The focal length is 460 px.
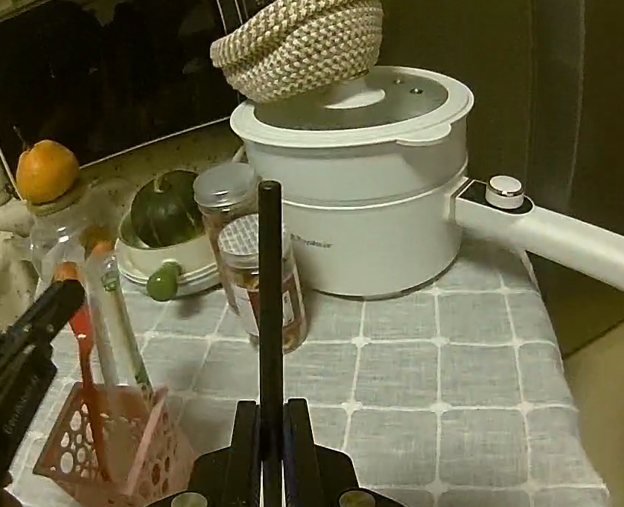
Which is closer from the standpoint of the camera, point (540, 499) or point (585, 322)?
point (540, 499)

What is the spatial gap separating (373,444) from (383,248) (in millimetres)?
170

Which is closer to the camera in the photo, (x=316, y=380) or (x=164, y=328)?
(x=316, y=380)

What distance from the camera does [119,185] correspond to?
0.581 meters

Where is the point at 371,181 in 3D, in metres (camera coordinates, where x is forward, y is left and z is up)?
(0.364, -0.048, 0.058)

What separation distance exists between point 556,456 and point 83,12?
0.666 meters

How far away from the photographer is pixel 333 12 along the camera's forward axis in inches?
13.81

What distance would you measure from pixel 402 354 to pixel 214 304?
0.681 ft

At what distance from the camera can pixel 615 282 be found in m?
0.310

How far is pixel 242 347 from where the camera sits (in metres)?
0.426

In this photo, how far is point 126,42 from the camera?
0.500 meters

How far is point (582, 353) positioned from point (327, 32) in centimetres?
70.1

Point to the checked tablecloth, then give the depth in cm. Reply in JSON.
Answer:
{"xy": [458, 407], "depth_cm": 33.6}

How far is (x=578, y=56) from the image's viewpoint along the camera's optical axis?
1.241ft

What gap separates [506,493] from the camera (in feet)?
0.884

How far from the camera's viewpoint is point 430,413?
337 millimetres

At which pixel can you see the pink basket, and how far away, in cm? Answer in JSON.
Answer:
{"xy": [115, 459], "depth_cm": 28.1}

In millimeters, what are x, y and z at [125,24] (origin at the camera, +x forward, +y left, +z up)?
(488, 224, 293)

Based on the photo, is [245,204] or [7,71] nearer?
[245,204]
